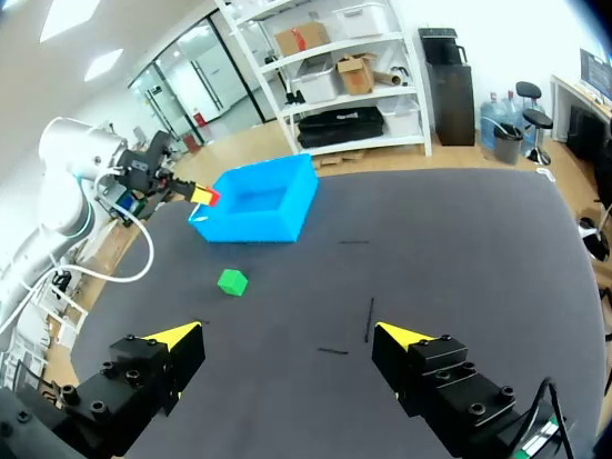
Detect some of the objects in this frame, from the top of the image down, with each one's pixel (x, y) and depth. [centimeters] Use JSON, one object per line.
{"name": "cardboard box", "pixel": [357, 73], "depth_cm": 118.9}
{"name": "clear plastic storage box", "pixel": [318, 79], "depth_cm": 129.7}
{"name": "black cabinet", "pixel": [451, 85], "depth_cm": 110.6}
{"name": "white metal shelf", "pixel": [381, 91], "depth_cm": 126.0}
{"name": "clear plastic storage box", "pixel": [401, 115], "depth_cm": 139.8}
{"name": "black bag", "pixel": [339, 126], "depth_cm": 167.5}
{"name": "white metal shelf", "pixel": [383, 140], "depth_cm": 158.9}
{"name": "blue plastic bin", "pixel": [268, 201], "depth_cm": 50.1}
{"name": "green cube", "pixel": [231, 281], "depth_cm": 34.8}

